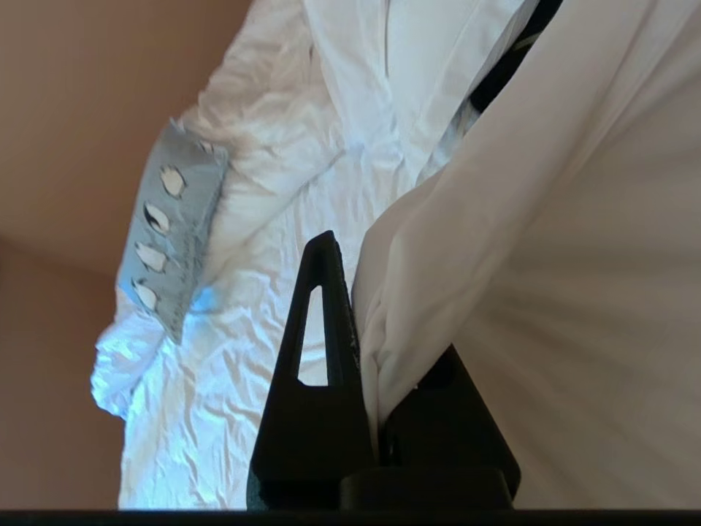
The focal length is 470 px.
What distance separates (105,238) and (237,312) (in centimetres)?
194.3

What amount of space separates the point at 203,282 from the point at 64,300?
1.763 m

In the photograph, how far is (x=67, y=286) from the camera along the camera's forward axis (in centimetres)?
272.3

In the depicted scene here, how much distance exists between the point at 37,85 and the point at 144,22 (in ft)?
1.931

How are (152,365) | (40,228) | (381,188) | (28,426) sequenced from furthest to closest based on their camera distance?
(40,228)
(28,426)
(152,365)
(381,188)

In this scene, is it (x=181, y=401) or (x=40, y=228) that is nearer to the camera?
(x=181, y=401)

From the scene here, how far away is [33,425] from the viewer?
213.1 cm

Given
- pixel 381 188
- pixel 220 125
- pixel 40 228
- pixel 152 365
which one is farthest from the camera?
pixel 40 228

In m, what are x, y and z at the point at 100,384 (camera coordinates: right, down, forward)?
(-0.900, 0.437, 1.608)

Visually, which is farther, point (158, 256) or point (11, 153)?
point (11, 153)

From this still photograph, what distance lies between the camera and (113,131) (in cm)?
231.6

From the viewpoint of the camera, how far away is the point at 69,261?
280.1 centimetres

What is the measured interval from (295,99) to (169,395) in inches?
37.65

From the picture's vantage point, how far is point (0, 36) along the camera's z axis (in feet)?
6.161

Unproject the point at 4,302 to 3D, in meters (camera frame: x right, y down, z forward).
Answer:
(-1.883, 0.216, 2.390)

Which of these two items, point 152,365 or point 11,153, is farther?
point 11,153

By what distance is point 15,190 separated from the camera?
7.758ft

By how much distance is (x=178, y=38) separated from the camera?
2103 mm

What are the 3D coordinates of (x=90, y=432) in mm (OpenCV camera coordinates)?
(-1338, 868, 2288)

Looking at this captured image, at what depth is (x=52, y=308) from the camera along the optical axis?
2560 mm

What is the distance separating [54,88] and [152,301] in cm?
146.5

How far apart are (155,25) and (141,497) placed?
1916 mm

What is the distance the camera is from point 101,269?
9.566 feet
